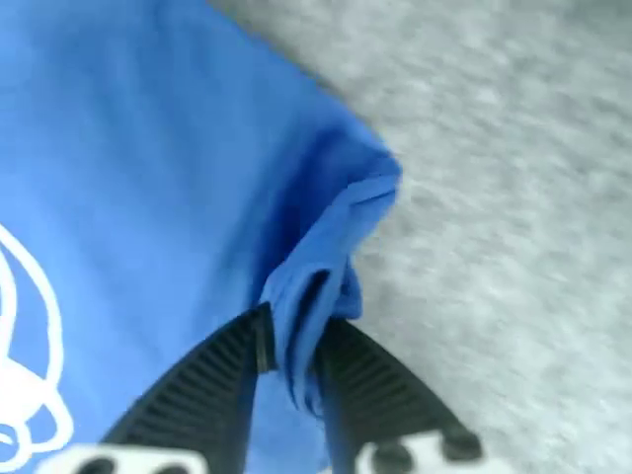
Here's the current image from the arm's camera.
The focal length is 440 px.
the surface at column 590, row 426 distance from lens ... 6 inches
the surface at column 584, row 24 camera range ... 5 inches
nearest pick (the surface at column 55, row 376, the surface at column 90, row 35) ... The surface at column 90, row 35
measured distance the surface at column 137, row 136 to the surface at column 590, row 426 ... 7 inches
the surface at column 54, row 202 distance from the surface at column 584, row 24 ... 7 inches
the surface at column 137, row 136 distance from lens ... 5 inches
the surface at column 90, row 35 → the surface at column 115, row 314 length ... 3 inches
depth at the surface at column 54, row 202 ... 6 inches
